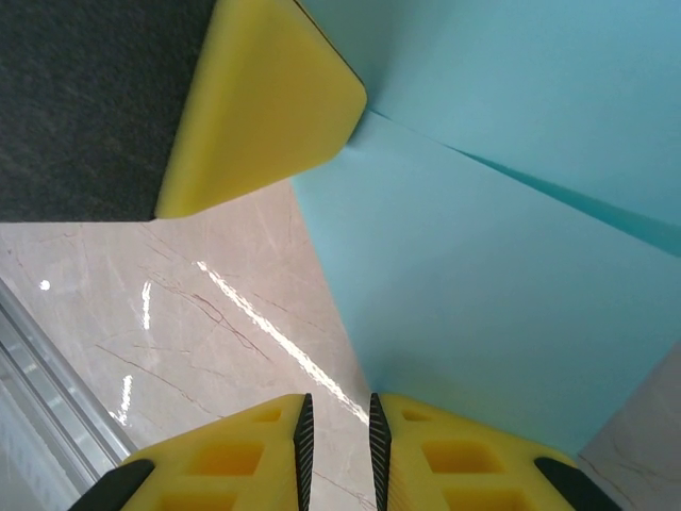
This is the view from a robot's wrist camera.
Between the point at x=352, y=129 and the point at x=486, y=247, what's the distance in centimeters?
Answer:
approximately 3.5cm
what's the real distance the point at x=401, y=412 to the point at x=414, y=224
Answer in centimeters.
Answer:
approximately 3.6cm
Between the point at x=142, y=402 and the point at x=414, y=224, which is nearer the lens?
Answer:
the point at x=414, y=224
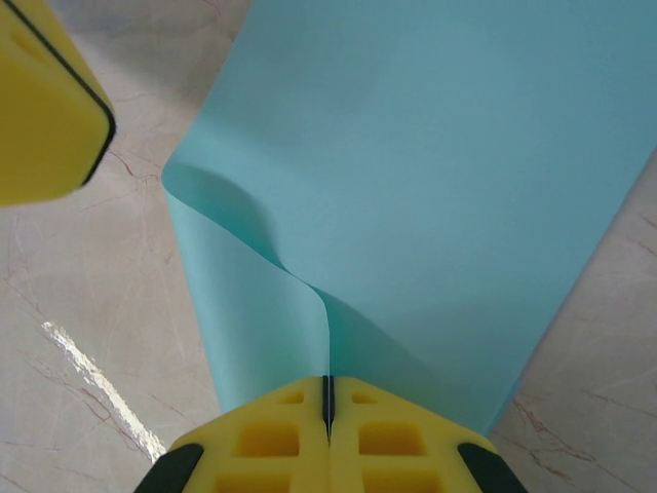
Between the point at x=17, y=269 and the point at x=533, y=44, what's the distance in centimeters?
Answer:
approximately 15.7cm
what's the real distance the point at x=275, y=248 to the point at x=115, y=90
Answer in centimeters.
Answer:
approximately 6.9cm
